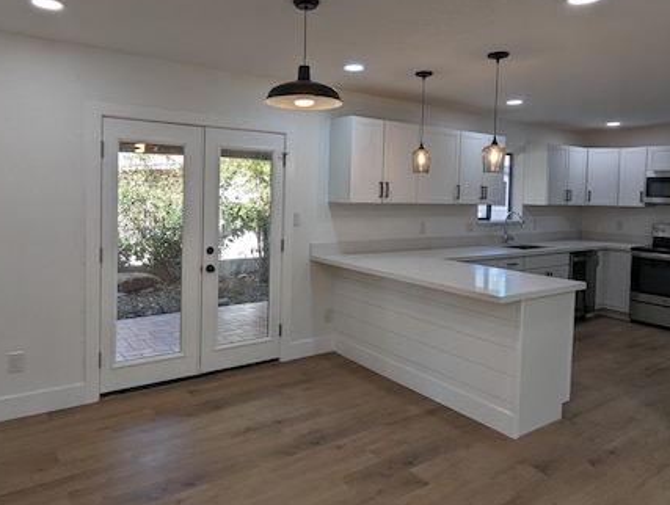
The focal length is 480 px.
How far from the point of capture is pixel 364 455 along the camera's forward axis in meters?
2.97

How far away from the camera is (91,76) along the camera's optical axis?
10.6 feet

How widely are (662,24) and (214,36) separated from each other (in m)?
2.63

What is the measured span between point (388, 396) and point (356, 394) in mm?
238

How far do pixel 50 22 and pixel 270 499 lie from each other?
9.87ft

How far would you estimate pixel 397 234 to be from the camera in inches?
204

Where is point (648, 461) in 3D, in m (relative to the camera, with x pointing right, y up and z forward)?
(1.83, -1.21, 3.07)

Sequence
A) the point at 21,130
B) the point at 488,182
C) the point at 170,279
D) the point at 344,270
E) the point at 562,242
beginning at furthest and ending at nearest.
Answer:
the point at 562,242
the point at 488,182
the point at 344,270
the point at 170,279
the point at 21,130

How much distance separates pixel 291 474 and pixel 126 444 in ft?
3.43

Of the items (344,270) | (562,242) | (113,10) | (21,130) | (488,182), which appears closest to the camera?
(113,10)

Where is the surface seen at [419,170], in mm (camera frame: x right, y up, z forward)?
(656, 659, 3768)

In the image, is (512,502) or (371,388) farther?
(371,388)

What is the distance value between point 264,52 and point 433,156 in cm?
226

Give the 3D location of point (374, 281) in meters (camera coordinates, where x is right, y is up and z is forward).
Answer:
(0.33, -0.24, 4.29)

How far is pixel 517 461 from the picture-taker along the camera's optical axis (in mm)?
2984

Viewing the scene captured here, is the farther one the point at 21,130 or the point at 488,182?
the point at 488,182

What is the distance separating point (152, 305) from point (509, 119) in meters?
4.87

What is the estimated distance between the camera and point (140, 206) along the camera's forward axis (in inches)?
140

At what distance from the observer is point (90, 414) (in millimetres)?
3321

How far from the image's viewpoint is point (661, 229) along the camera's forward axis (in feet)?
21.1

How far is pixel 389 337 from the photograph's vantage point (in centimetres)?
415

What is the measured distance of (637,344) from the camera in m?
5.39

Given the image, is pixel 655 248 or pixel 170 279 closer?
pixel 170 279
